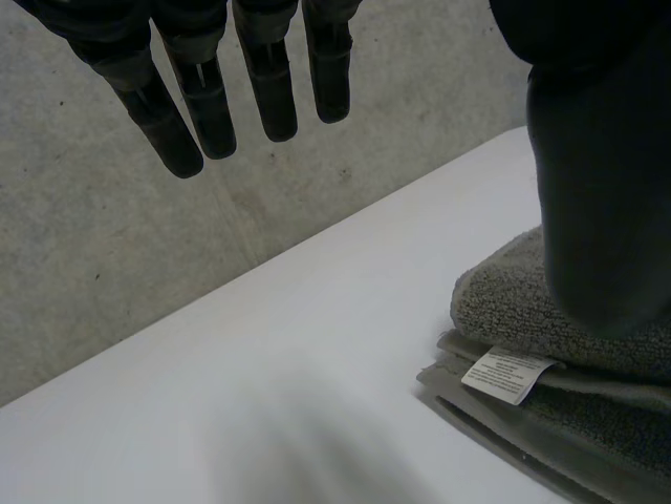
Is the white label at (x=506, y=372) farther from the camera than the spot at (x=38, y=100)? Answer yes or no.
No
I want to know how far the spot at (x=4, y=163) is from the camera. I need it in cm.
The camera is 50.3 cm from the spot at (x=4, y=163).
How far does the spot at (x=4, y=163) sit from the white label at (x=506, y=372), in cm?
About 60.2 cm.
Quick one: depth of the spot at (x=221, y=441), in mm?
Roughly 348 mm from the viewpoint.
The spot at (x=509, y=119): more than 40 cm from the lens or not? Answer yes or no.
Yes
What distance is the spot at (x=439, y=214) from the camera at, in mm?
614 mm from the camera.
